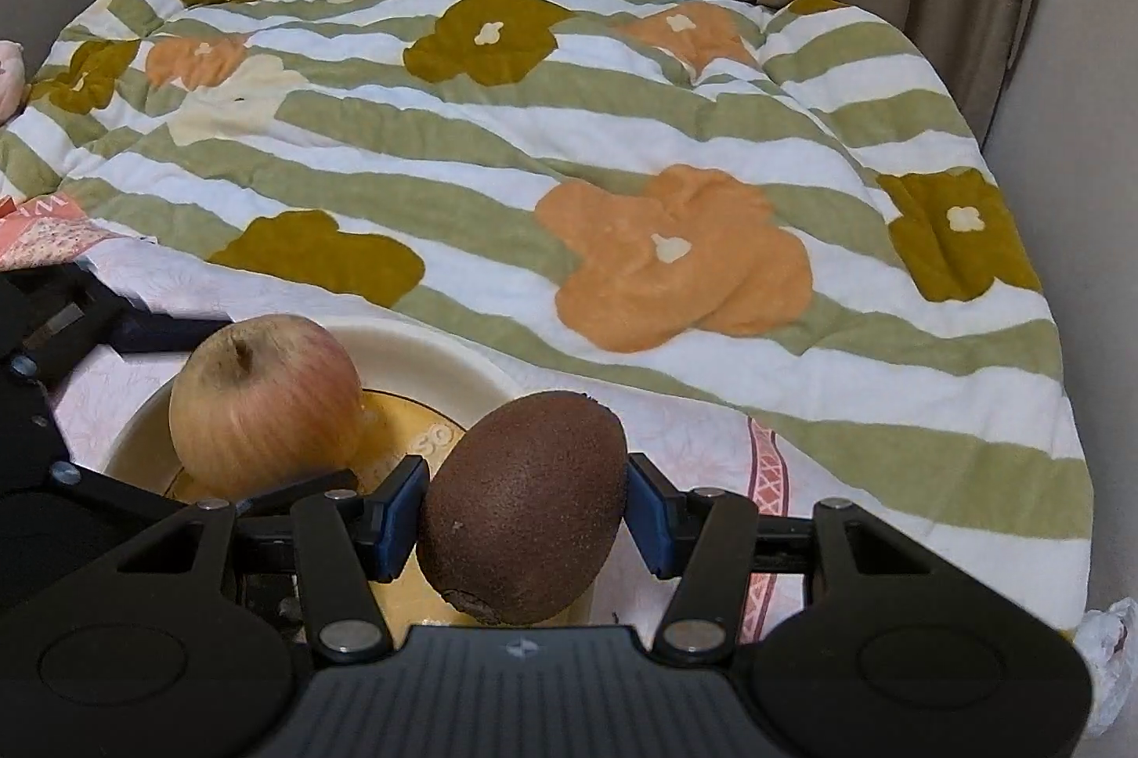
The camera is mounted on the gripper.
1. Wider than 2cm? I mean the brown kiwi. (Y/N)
Y.
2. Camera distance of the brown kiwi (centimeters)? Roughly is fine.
12cm.
